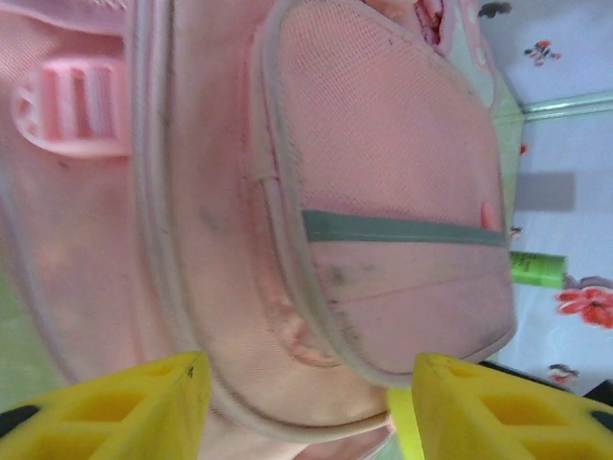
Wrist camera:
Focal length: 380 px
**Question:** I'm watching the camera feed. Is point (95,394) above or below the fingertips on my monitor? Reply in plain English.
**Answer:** In the image, point (95,394) is below the fingertips.

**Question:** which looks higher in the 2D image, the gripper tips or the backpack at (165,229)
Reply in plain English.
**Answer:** In the 2D image, the backpack at (165,229) appears higher than the gripper tips.

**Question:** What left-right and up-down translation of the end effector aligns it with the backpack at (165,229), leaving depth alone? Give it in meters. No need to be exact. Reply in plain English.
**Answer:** Roughly 0.04 meters left and 0.02 meters up.

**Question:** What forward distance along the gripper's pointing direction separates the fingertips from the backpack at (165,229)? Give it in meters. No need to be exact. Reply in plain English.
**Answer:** The backpack at (165,229) is 0.03 meters ahead.

